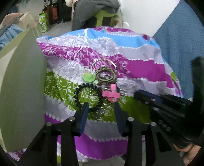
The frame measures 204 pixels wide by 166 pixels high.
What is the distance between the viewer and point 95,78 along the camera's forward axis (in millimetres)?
159

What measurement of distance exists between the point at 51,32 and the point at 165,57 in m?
1.34

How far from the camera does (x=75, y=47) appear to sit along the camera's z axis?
17.4 cm

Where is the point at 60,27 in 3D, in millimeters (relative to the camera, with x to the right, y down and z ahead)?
(-660, -908, 887)

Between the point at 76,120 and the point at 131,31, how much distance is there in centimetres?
33.5

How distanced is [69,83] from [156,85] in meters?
0.22

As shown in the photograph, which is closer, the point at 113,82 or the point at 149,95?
the point at 149,95

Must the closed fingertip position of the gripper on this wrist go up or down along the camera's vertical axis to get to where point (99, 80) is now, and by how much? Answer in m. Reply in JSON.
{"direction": "up", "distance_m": 0.043}

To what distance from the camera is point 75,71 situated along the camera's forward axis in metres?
0.15

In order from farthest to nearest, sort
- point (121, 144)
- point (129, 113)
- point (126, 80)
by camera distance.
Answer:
1. point (126, 80)
2. point (129, 113)
3. point (121, 144)

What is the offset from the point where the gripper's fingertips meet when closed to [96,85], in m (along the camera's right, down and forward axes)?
(-0.009, -0.031, 0.021)

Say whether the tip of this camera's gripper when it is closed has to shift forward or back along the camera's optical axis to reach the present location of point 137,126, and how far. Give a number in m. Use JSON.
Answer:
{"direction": "back", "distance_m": 0.067}

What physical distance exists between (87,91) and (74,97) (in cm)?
2.8

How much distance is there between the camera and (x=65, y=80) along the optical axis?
13.7cm

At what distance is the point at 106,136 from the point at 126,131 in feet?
0.22

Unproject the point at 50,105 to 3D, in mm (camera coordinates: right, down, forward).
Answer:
(-95, 39, 120)

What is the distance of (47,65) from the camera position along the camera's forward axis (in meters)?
0.15

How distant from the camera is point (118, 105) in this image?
10.8 centimetres

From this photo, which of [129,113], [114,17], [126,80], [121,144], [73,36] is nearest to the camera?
[121,144]

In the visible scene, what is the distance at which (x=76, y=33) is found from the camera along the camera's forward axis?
8.35 inches

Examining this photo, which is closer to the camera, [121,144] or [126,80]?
[121,144]

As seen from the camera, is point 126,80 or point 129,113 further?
point 126,80

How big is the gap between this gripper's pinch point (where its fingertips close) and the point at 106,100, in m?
0.02

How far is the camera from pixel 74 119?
76mm

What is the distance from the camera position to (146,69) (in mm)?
163

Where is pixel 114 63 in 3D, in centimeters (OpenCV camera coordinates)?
(3.3, -5.1, 18.7)

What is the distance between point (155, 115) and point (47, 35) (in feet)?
4.42
